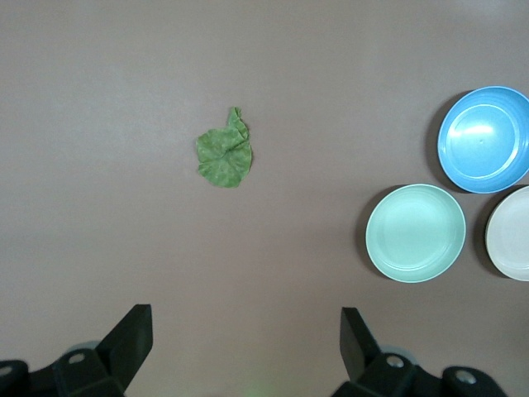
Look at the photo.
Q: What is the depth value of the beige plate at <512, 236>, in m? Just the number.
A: 0.639
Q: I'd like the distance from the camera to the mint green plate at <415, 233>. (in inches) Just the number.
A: 24.9
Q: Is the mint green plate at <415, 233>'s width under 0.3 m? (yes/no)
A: Yes.
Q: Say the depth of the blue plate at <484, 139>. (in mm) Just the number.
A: 610
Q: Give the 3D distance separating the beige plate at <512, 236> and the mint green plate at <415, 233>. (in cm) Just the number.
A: 20.0
